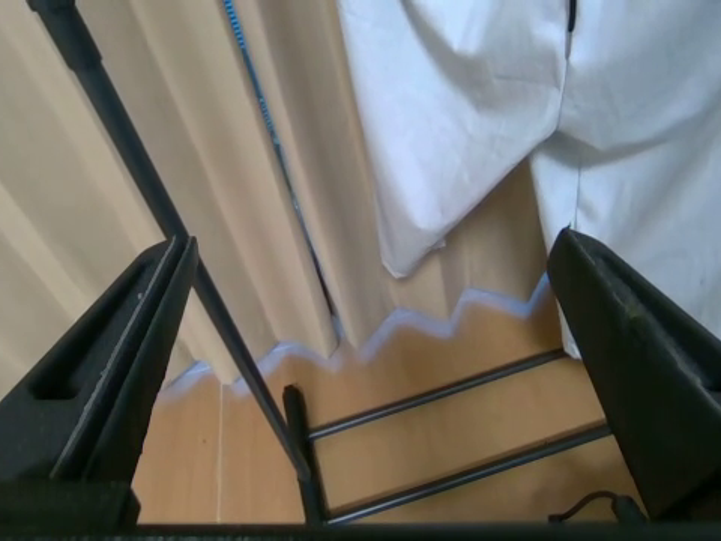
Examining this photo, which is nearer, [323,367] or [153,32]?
[153,32]

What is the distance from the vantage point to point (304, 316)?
3.117ft

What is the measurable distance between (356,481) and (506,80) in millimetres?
671

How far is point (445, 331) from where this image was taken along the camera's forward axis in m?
1.020

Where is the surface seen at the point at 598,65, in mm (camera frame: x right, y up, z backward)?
(188, 163, -399)

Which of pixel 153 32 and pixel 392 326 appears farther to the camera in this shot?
pixel 392 326

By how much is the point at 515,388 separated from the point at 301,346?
43.0cm

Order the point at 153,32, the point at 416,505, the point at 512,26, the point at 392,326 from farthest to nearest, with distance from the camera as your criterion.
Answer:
the point at 392,326, the point at 416,505, the point at 153,32, the point at 512,26

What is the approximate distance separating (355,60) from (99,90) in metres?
0.289

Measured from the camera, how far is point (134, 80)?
2.048 ft

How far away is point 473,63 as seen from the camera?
47.4 centimetres

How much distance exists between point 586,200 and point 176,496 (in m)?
0.832

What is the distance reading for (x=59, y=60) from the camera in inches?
22.05

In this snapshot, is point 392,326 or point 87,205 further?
point 392,326

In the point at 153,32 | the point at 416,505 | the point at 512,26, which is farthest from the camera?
the point at 416,505

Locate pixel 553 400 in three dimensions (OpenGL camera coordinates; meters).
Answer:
(0.336, -0.227, -0.876)

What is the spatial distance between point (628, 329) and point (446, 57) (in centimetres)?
43.8

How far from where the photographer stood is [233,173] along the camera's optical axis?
0.741 metres

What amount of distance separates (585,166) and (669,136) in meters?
0.090

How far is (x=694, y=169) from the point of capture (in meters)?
0.429

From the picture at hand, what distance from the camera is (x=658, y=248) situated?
492 millimetres

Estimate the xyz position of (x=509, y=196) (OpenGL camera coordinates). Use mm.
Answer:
(254, 128, -857)

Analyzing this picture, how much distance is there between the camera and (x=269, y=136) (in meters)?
0.683
